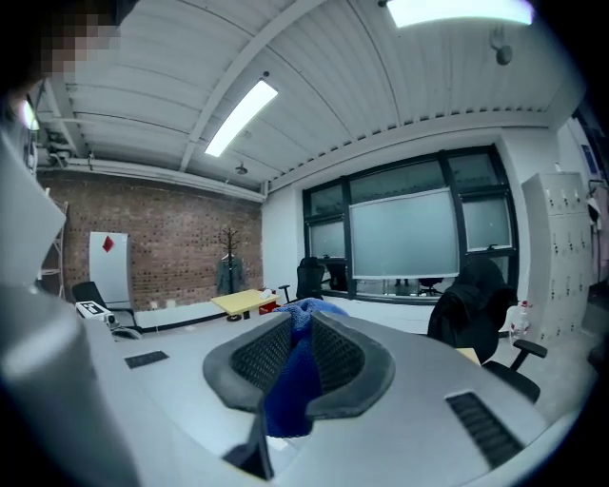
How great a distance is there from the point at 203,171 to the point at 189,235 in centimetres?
133.7

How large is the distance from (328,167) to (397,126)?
1303 mm

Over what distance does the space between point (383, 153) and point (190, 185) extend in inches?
131.03

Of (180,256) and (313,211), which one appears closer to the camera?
(180,256)

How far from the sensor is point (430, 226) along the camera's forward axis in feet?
5.58

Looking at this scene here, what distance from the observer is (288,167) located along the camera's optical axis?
2.76 metres

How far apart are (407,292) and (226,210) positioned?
3765 millimetres

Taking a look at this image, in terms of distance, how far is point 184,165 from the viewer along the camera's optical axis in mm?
1867

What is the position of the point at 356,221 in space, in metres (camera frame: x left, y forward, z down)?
(-0.988, 2.465, -0.354)

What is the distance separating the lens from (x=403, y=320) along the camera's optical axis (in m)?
1.57

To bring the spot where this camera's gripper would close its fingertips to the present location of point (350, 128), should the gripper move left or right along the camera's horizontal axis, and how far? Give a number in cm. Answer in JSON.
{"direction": "right", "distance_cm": 72.7}

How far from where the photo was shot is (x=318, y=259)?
281.1cm

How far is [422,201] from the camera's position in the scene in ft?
5.83

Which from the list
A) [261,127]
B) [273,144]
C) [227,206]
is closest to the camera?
[261,127]

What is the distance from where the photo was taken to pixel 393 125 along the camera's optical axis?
5.008 feet

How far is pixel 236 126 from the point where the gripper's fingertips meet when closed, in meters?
1.80

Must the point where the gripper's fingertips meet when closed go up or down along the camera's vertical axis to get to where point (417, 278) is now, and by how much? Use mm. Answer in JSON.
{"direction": "down", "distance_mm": 508}

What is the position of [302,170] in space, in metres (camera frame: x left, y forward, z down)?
(-0.024, 2.693, -1.393)

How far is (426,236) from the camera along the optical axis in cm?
173.5

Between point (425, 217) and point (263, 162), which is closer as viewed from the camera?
point (425, 217)

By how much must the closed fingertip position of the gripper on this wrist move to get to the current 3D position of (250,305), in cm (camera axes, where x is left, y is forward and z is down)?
(51.1, 126.8, 61.8)

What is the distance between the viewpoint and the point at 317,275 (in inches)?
89.85

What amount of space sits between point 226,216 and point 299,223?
158.0 cm

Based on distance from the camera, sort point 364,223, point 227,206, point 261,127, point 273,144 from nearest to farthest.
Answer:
1. point 261,127
2. point 273,144
3. point 364,223
4. point 227,206

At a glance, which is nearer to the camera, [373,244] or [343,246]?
[373,244]

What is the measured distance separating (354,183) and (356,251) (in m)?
1.31

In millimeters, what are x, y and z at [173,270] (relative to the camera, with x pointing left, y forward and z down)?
(2239, 2030, 524)
